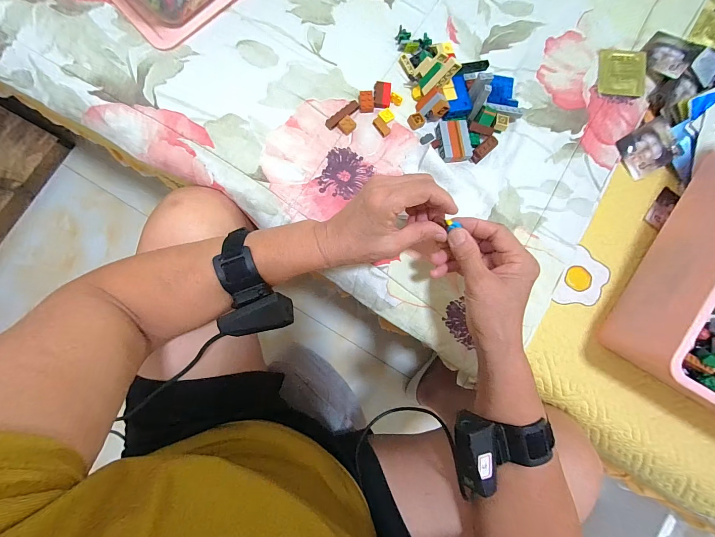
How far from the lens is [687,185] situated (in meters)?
0.396

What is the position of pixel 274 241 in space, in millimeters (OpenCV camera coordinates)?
(-80, -26, 298)

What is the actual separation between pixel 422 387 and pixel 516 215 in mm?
505

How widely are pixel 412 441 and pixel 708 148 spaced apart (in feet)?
1.838

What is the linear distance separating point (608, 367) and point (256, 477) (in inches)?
16.73

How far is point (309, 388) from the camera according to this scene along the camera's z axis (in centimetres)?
55.9

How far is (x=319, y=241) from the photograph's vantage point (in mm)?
297

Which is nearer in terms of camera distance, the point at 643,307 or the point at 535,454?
the point at 535,454

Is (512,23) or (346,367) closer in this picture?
(512,23)

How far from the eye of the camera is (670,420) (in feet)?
1.282

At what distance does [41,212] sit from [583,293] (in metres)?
1.174

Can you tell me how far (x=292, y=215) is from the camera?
37.5 cm

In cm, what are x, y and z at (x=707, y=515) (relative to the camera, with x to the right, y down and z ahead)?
(48.7, 34.3, 42.9)

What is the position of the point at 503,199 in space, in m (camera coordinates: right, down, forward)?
(0.184, -0.086, 0.389)

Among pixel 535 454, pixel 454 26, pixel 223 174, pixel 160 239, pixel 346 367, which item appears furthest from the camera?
pixel 346 367

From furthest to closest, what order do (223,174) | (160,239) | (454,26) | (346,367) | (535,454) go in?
(346,367)
(454,26)
(223,174)
(160,239)
(535,454)

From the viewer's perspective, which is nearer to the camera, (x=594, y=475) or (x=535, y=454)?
(x=535, y=454)

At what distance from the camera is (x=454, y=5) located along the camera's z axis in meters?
0.421

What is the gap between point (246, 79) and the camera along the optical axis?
379mm

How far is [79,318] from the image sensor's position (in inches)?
9.35

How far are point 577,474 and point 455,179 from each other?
1.171ft

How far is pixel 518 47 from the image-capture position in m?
0.418

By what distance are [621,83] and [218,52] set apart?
526 mm
